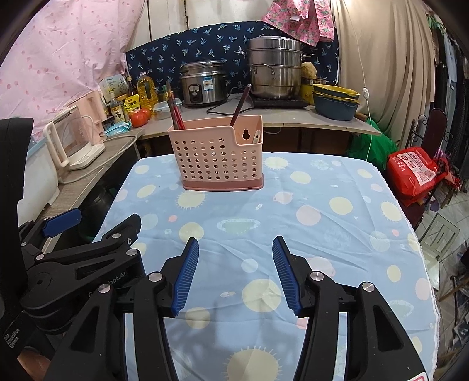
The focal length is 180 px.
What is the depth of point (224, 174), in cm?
38.0
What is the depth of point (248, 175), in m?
0.379
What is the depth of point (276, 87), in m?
0.734
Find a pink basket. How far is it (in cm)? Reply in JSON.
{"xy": [217, 156], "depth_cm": 35.1}
